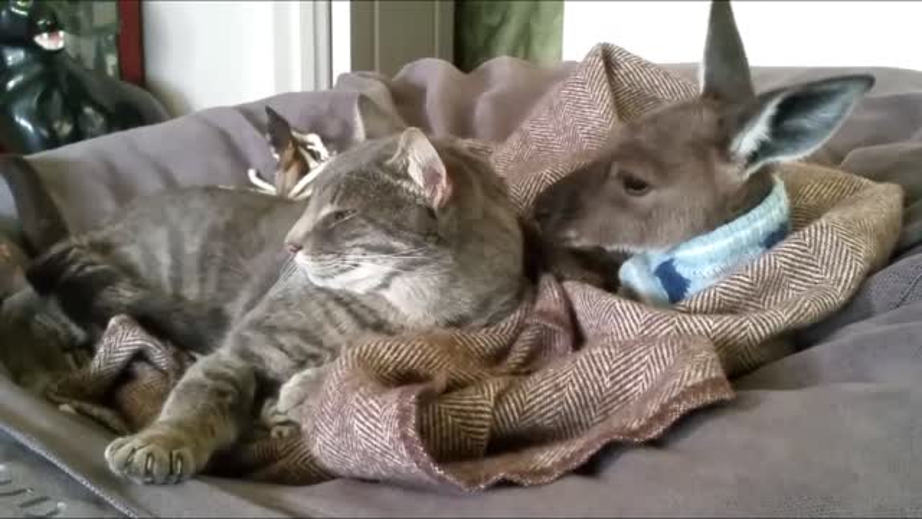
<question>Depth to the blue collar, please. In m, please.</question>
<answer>Depth: 1.29 metres.</answer>
